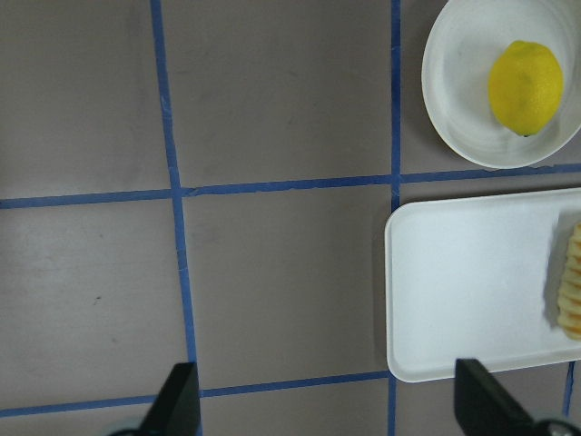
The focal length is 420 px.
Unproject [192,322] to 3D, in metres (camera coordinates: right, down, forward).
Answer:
(-0.118, 0.121, 0.476)

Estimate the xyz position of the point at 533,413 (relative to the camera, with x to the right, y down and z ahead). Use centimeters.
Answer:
(31.5, 26.4, 55.3)

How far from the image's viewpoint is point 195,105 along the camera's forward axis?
1.397 feet

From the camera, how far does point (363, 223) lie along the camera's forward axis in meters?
0.472

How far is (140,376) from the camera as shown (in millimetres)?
483

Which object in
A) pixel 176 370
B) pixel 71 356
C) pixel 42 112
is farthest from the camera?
pixel 71 356

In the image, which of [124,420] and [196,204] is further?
[124,420]

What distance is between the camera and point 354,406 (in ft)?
1.712

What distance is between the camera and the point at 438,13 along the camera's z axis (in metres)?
0.431

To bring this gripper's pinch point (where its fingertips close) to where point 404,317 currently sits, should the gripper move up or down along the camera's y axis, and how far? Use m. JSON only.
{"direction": "down", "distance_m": 0.062}

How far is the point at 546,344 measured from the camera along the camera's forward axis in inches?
20.86

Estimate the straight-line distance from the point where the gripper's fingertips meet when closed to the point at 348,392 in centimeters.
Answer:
39.4

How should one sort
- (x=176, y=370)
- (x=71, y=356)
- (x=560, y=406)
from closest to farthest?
1. (x=176, y=370)
2. (x=71, y=356)
3. (x=560, y=406)

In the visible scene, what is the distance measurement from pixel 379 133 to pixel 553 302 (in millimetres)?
308

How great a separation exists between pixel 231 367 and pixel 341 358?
13.2 centimetres

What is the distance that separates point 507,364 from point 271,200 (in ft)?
1.202

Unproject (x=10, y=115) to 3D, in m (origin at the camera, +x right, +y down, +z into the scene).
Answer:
(-0.281, -0.098, 0.410)

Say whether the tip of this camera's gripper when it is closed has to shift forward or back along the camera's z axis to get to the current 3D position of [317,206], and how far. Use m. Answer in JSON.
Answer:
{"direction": "forward", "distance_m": 0.302}

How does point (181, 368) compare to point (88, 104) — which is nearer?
point (181, 368)

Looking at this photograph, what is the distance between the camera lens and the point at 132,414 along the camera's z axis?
0.493 meters

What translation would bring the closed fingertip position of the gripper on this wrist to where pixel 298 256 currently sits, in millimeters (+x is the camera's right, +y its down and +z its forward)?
(-8, -13, 313)

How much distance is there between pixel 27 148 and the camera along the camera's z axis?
1.371ft

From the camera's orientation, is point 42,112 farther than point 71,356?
No

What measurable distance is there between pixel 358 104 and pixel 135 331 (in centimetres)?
34.9

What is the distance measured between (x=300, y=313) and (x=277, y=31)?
30.7 centimetres

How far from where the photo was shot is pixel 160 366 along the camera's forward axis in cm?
48.3

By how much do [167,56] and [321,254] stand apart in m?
0.262
